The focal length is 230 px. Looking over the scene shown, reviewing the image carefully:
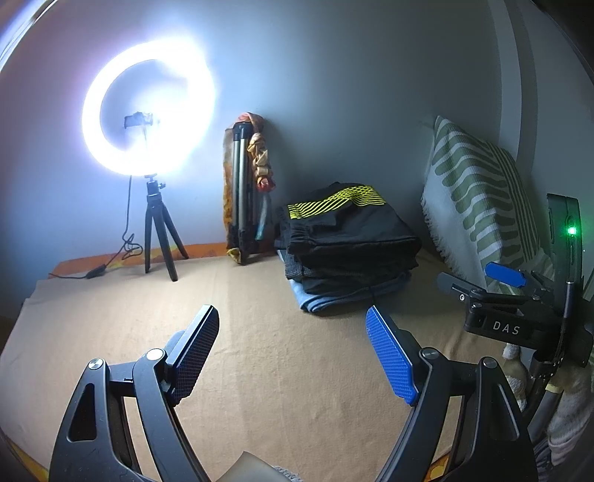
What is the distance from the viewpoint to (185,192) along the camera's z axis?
0.488 meters

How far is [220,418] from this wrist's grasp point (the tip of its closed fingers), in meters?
0.206

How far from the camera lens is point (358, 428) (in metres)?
0.202

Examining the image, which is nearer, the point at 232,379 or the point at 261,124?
the point at 232,379

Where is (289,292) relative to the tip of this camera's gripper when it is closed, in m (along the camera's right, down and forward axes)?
(-0.007, 0.052, 0.294)

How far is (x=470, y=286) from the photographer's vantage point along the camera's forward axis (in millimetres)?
140

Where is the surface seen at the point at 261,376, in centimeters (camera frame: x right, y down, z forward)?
(-4.2, 17.3, 26.8)

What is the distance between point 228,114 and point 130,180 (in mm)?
281

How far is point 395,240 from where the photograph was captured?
0.334 meters

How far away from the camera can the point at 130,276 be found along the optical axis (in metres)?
0.418

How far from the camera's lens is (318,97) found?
464mm

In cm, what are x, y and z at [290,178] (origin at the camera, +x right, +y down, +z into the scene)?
(-0.9, -16.7, 55.0)

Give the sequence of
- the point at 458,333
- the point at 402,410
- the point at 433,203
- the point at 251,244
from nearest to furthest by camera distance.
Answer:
the point at 402,410 → the point at 458,333 → the point at 251,244 → the point at 433,203

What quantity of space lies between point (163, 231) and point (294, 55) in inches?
19.19

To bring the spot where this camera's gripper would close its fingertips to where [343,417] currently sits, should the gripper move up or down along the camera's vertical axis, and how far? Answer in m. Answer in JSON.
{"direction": "down", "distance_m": 0.175}

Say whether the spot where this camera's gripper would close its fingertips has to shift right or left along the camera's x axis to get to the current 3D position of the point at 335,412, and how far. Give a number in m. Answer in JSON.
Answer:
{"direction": "right", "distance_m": 0.051}

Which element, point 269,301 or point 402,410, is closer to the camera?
point 402,410

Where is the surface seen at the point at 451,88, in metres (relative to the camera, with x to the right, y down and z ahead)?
(0.541, -0.541, 0.494)

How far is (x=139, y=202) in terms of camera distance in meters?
0.467

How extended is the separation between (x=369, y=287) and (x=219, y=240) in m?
0.381

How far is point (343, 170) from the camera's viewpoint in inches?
22.59

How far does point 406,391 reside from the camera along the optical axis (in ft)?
0.201

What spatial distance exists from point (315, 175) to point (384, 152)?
21.9cm

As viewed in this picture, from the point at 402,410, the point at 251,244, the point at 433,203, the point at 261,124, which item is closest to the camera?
the point at 402,410

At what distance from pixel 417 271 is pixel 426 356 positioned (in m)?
0.505

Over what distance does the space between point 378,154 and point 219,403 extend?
66.0 cm

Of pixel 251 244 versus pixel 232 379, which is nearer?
pixel 232 379
